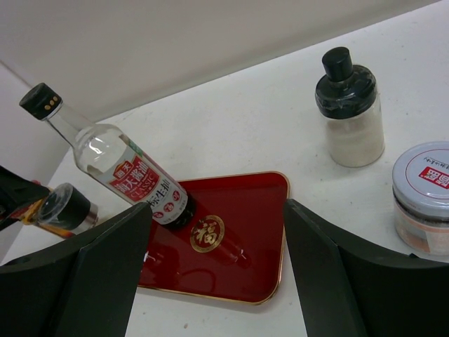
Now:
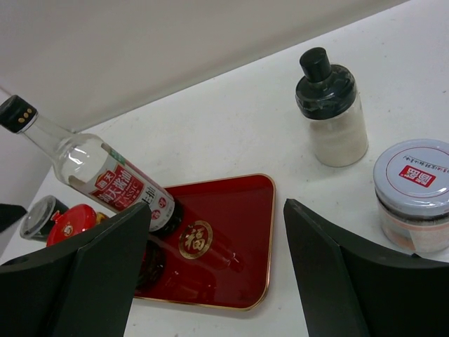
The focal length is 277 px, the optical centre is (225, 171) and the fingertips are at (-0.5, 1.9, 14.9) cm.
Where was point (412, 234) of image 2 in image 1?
[428, 236]
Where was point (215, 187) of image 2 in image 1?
[227, 183]
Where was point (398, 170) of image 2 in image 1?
[418, 171]
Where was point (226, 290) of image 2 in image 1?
[234, 285]
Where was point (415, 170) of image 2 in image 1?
[436, 172]
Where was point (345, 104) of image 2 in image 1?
[365, 104]
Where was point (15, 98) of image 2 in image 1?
[43, 86]
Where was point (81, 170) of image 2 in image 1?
[100, 159]
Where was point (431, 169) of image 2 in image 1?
out of view
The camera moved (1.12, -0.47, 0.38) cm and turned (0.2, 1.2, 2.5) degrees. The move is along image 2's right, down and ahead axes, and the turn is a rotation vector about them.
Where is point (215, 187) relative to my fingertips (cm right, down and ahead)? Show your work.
Same point in image 1: (227, 183)
Lens distortion: small
Corrected for the turn = (227, 183) rotated by (-0.2, -1.2, -2.5) degrees = (222, 184)
Parallax in x = 222 - 215 = 7 px, too small to triangulate
Depth by eye ≈ 40.7 cm
Right of the camera = (x - centre x) · depth / focal length = (215 - 225) · 40.7 / 277 = -1.5 cm
Down from the camera = (y - centre y) · depth / focal length = (187 - 171) · 40.7 / 277 = 2.4 cm
From the fingertips = (right, down, depth) - fingertips = (-1.5, 2.4, 40.7) - (-0.5, 1.9, 14.9) = (-1.0, 0.5, 25.8) cm
Would closing now pinch that exact spot? no
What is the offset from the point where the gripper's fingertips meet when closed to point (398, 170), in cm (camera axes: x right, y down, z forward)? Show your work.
Same point in image 1: (418, 171)
Lens distortion: small
Corrected for the turn = (418, 171) rotated by (-0.2, -1.2, -2.5) degrees = (409, 164)
Parallax in x = 409 - 398 = 11 px
Pixels from centre = 409 - 225 = 184 px
Depth = (focal length · move right - pixels from centre · move ahead) / parallax = (277 · 1.12 - 184 · 0.38) / 11 = (310.24 - 69.92) / 11 = 240.32 / 11 = 21.8 cm
Right of the camera ≈ 13.8 cm
Down from the camera ≈ -0.1 cm
From the fingertips = (right, down, depth) - fingertips = (13.8, -0.1, 21.8) - (-0.5, 1.9, 14.9) = (14.3, -2.0, 6.9) cm
Would closing now pinch that exact spot? no
